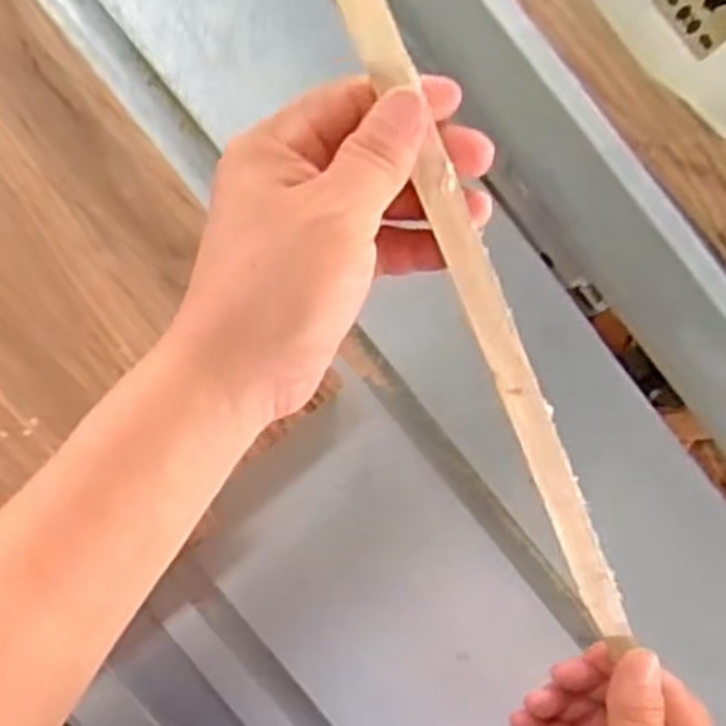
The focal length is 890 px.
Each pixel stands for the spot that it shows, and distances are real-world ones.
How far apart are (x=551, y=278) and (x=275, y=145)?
264mm

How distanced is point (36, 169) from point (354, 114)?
21.2cm

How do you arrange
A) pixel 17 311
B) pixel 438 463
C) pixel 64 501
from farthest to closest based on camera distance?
pixel 438 463, pixel 17 311, pixel 64 501

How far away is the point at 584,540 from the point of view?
1.333ft

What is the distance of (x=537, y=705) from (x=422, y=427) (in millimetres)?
168

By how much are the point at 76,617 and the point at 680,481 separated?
0.371 metres

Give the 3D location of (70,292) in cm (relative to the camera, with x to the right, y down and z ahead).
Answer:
(-15.6, -3.7, 46.9)

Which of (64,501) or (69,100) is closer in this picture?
(64,501)

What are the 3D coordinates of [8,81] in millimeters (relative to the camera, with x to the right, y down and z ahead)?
(-188, -145, 478)

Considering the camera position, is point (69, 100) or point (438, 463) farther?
point (438, 463)

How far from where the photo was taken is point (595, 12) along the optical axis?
510 millimetres

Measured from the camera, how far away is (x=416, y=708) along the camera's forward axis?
0.518 metres

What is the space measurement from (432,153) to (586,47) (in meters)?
0.191

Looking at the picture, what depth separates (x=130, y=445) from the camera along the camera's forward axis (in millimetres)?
306

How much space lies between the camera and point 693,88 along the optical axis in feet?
1.732

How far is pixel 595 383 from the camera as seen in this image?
55.5 cm

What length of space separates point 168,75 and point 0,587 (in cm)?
34.1

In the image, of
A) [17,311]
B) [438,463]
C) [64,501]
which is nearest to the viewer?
[64,501]

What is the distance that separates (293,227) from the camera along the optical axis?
313mm

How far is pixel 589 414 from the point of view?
1.836 ft

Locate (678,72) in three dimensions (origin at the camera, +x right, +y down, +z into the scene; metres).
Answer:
(0.157, -0.143, 0.528)

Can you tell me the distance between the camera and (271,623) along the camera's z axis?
0.506 meters
